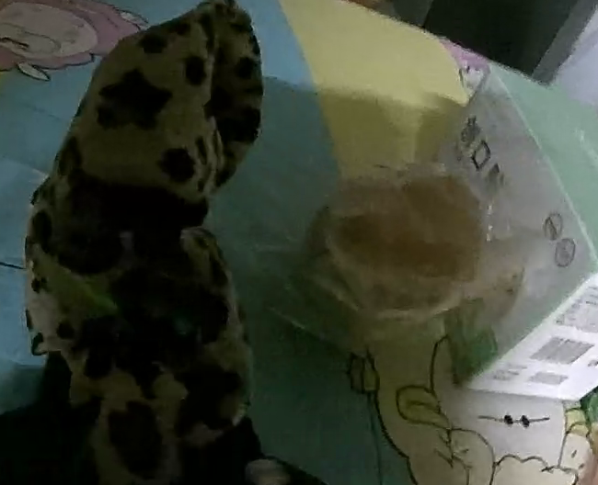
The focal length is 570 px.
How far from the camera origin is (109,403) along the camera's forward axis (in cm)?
8.4

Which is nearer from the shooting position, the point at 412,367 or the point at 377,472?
the point at 377,472

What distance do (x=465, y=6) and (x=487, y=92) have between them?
191.4cm

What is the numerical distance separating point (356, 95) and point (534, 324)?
0.494ft

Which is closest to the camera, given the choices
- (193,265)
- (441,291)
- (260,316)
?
(193,265)

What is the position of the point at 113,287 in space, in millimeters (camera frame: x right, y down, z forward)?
(-29, 7, 85)

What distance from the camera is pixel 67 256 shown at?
0.278 ft

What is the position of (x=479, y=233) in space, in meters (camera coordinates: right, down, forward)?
(0.047, -0.002, 0.141)

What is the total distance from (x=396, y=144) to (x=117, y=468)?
0.20m

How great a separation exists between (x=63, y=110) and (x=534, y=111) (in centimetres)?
16.1

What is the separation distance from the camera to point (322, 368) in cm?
15.6

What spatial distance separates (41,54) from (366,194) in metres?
0.14

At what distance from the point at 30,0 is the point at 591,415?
0.29 meters

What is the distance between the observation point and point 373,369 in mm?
163

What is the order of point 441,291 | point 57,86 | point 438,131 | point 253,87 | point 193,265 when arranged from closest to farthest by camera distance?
point 193,265 → point 253,87 → point 441,291 → point 57,86 → point 438,131

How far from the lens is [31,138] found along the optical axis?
0.17m

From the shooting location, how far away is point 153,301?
0.281 ft

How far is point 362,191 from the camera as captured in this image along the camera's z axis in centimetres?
13.3

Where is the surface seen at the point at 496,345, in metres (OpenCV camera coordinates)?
(0.062, 0.031, 0.163)

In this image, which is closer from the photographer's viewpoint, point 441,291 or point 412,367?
point 441,291

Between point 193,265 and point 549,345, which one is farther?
point 549,345

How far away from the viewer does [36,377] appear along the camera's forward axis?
11.9 centimetres

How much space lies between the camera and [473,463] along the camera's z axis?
156 mm
